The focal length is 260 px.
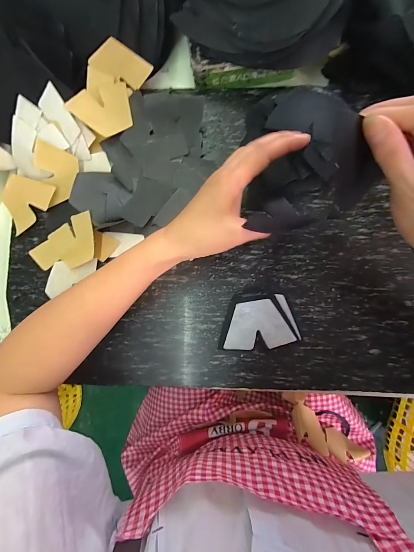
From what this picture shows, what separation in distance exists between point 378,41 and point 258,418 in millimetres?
521

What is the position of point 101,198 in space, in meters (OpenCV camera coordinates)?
(-0.129, -0.095, 0.319)

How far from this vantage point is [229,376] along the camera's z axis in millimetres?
324

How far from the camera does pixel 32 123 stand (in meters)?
0.33

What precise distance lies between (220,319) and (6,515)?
240 mm

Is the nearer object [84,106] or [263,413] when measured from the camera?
[84,106]

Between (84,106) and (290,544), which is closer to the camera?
(290,544)

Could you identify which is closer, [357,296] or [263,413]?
[357,296]

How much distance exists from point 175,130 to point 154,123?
30 millimetres

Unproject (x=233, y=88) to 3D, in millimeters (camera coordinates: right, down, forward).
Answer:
(38, -264, 366)

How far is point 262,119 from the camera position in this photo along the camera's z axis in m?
0.31

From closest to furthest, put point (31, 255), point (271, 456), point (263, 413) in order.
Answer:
point (271, 456)
point (31, 255)
point (263, 413)

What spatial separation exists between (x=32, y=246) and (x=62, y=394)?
0.82 metres

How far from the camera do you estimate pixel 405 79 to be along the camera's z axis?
0.30 metres

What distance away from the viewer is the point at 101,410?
43.21 inches

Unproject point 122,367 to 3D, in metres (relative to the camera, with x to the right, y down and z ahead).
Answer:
(-0.107, 0.116, 0.329)

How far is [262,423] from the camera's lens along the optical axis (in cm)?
40.2

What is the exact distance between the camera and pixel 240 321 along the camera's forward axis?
0.32m

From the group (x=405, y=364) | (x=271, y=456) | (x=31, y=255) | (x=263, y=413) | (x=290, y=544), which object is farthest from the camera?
(x=263, y=413)

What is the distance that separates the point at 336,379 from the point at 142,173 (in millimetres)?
353

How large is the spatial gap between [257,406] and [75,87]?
51.5cm

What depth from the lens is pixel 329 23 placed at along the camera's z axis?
30.5cm

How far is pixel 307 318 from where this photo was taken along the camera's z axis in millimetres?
323
